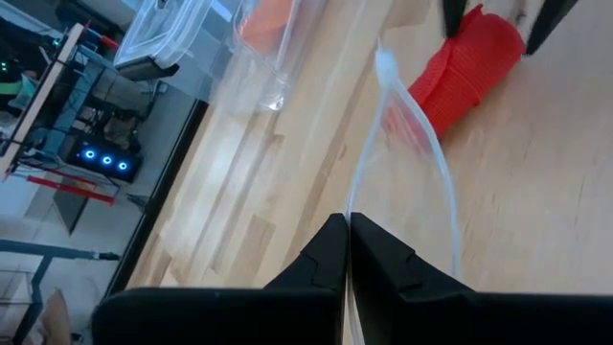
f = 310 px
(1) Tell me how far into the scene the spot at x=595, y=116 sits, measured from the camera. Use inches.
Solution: In camera coordinates, the spot at x=595, y=116 has a depth of 7.6 inches.
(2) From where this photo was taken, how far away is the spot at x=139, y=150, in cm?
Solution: The estimated depth of the spot at x=139, y=150 from the camera is 281.3 centimeters.
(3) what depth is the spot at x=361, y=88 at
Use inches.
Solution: The spot at x=361, y=88 lies at roughly 12.9 inches from the camera.
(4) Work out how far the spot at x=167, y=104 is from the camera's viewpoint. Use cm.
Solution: The distance between the lens and the spot at x=167, y=104 is 277.8 centimeters.
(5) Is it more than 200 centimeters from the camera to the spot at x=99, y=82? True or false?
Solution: true
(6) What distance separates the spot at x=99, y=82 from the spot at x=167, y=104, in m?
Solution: From the spot at x=99, y=82 to the spot at x=167, y=104 it is 0.892 meters.
